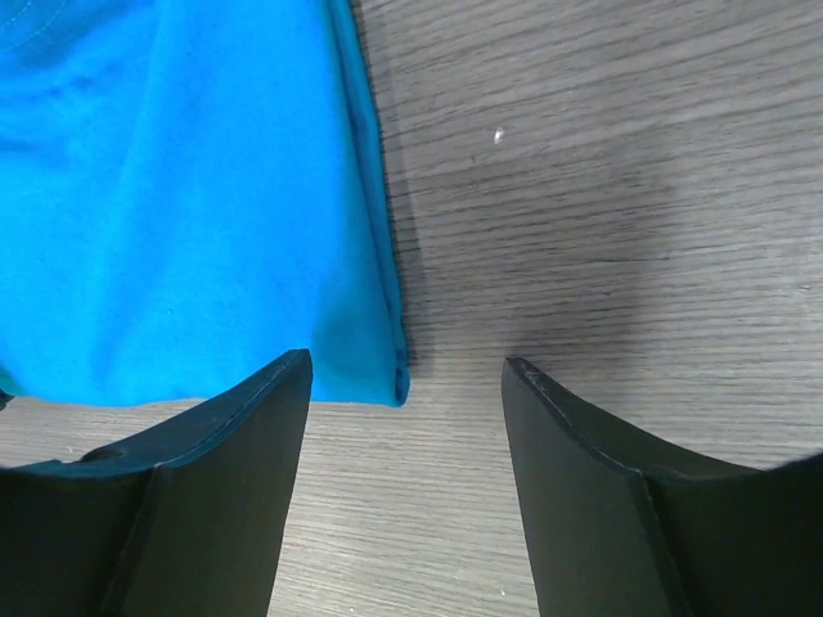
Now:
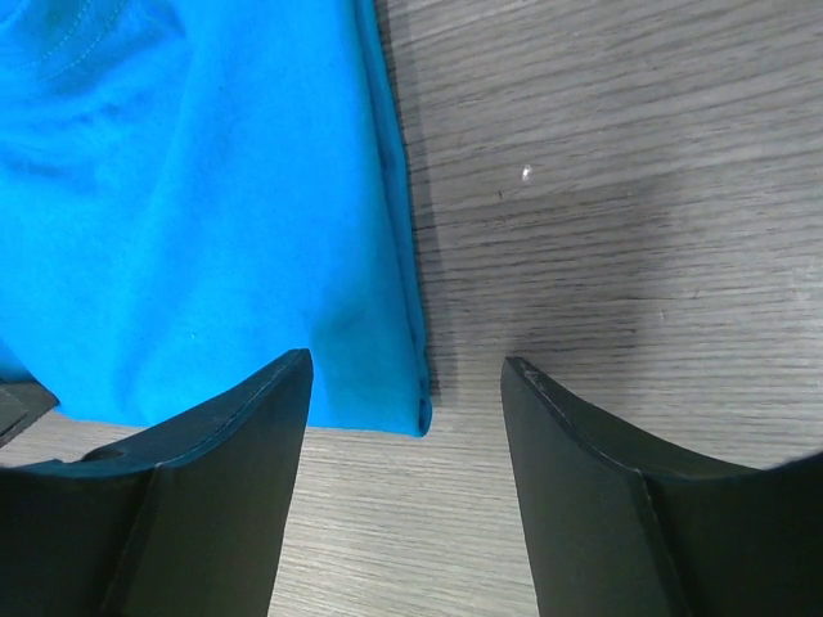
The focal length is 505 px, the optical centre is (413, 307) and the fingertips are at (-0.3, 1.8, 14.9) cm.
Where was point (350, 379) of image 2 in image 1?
[328, 353]
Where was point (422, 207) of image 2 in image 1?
[395, 174]
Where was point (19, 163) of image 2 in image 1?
out of view
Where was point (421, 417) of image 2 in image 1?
[398, 387]
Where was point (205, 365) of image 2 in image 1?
[182, 342]
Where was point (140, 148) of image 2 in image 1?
[110, 119]
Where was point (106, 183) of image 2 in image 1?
[77, 157]
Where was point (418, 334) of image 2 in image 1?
[394, 305]
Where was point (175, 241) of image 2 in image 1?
[147, 214]
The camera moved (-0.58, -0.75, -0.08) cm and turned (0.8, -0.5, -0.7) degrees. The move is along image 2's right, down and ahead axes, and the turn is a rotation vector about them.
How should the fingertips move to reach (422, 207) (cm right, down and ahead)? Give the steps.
Match in image 1: (395, 174)
Lens distortion: small
With the camera's turn undone = (395, 174) rotated by (-0.8, 0.5, 0.7) degrees = (401, 181)
Shift in y = 181 - 207 = -26 px
Pixels from centre = 181 - 307 = -126 px
Depth = (focal length * move down - pixels from centre * move ahead) / shift = (505 * (-0.75) - (-126) * (-0.08)) / (-26) = (-378.75 - 10.08) / (-26) = -388.83 / (-26) = 15.0 cm
Right of the camera = (x - centre x) * depth / focal length = (422 - 413) * 15.0 / 505 = 0.3 cm
Down from the camera = (y - centre y) * depth / focal length = (207 - 307) * 15.0 / 505 = -3.0 cm
Offset = (right, down, depth) - fingertips = (0.3, -3.0, 15.0) - (-0.3, 1.8, 14.9) = (0.6, -4.8, 0.1) cm
Between the fingers? no
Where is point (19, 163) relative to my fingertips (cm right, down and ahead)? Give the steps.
Match in image 1: out of view, so can't triangulate
Depth ≈ 18.5 cm
Right of the camera ≈ -14.6 cm
Down from the camera ≈ -5.4 cm
Offset = (right, down, depth) - fingertips = (-14.6, -5.4, 18.5) - (-0.3, 1.8, 14.9) = (-14.3, -7.2, 3.6) cm
Between the fingers? no
